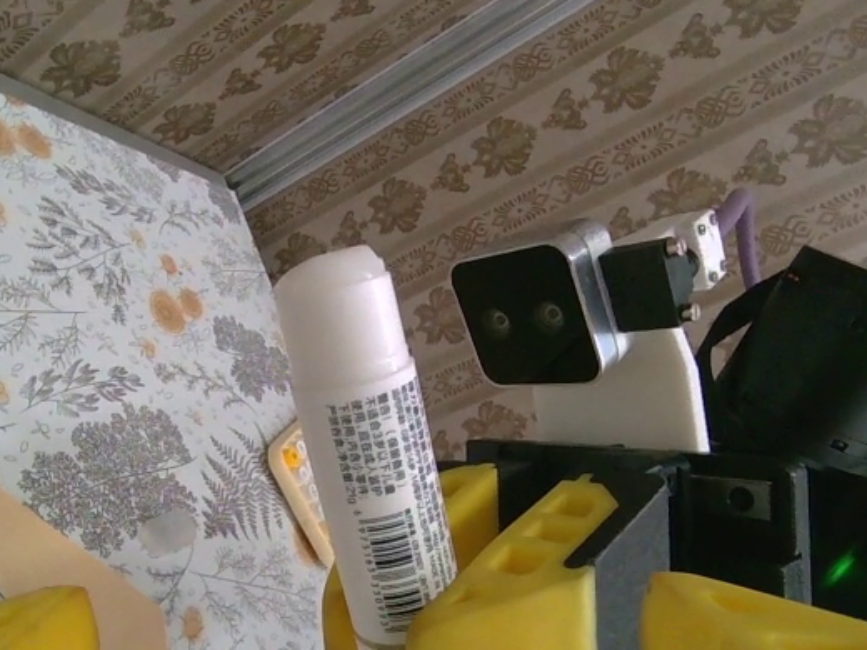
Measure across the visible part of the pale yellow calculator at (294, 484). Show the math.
True size: about 11.3 cm
Edge pixels: (280, 432), (312, 551)
Size in the image = sqrt((312 - 280)^2 + (551 - 432)^2) = 123 px
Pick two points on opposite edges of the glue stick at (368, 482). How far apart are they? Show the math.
True size: about 2.4 cm
Edge pixels: (319, 495), (435, 466)
Size in the image = sqrt((435 - 319)^2 + (495 - 466)^2) = 120 px
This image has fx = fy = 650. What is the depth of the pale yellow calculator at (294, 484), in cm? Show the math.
Distance = focal length * true size / size in the image = 650 * 11.3 / 123 = 59.7 cm
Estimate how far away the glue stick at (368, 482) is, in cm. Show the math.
Distance = focal length * true size / size in the image = 650 * 2.4 / 120 = 13.0 cm
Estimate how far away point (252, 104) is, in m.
0.691
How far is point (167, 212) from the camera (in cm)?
61.1
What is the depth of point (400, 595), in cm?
13.0
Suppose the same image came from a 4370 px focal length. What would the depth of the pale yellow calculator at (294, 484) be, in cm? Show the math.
Distance = focal length * true size / size in the image = 4370 * 11.3 / 123 = 401.5 cm
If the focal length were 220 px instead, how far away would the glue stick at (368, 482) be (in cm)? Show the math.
Distance = focal length * true size / size in the image = 220 * 2.4 / 120 = 4.4 cm
